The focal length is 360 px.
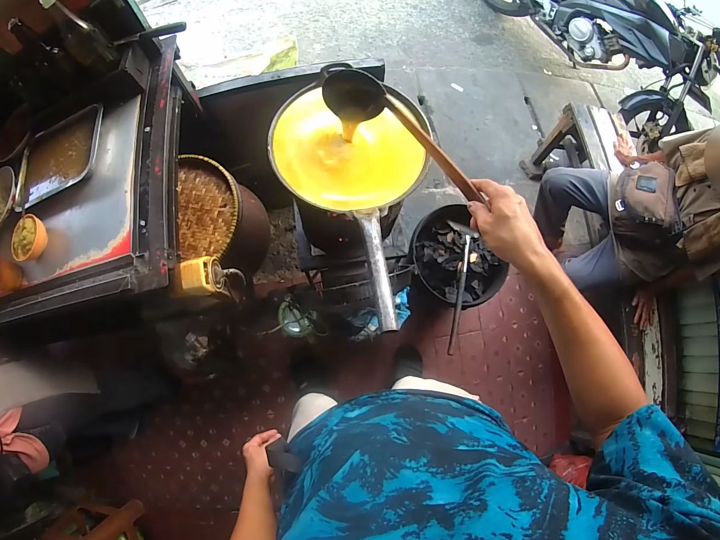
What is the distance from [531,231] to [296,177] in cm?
46.1

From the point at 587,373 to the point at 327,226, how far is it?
812mm

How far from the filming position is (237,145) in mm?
1146

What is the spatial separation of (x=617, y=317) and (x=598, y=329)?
0.889 metres

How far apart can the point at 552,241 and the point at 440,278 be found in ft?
2.150

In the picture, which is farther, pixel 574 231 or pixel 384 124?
pixel 574 231

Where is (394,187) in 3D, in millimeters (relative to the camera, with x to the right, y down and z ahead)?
(68, -163, 696)

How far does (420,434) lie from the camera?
1.009ft

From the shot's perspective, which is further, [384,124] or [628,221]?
[628,221]

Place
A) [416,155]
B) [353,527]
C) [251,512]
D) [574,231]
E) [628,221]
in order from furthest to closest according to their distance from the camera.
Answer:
1. [574,231]
2. [628,221]
3. [416,155]
4. [251,512]
5. [353,527]

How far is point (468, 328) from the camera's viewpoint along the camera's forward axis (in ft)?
4.340

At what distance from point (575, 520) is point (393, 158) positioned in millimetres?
688

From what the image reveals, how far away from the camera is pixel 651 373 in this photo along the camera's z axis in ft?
3.041

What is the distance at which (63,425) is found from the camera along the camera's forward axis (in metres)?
0.558

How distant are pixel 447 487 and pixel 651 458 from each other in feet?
0.645

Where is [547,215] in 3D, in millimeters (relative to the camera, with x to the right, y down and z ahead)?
(701, -217, 1213)

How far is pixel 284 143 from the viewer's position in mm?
711

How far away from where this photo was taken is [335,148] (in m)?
0.698

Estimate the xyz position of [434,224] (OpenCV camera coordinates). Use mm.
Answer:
(227, -142, 1090)

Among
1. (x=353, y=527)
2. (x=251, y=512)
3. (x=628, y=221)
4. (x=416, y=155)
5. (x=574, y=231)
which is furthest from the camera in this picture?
(x=574, y=231)

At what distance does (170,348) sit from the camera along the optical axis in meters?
1.071

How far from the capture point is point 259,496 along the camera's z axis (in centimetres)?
48.4

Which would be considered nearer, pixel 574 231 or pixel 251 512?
pixel 251 512
